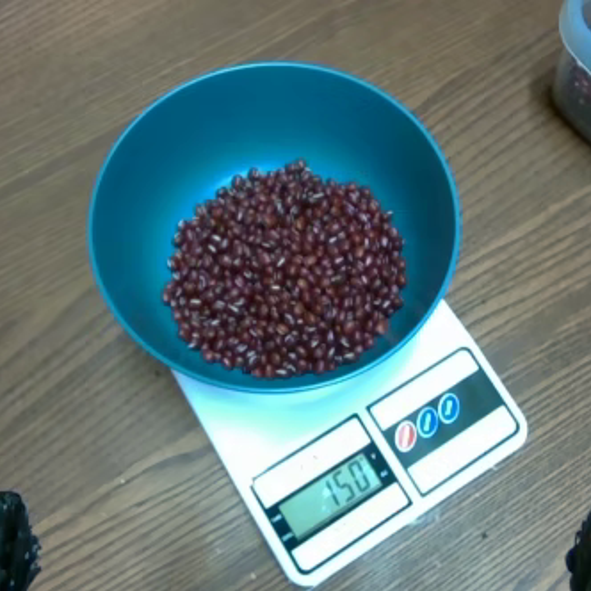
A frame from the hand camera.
[request] How far would the fingers have to move in a straight line to touch the scale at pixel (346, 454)? I need it in cm.
[reply] 21.8 cm
[request] how far from the bowl at pixel (264, 114) are the gripper tips right now
I need it in cm.
[reply] 26.4 cm
[request] By how much, and which way, is the display at pixel (335, 492) off to the side of the gripper? I need it in cm.
[reply] right 1.1 cm
[request] Going 34 cm along the direction the fingers point: short of the display at pixel (335, 492) still?
[reply] no
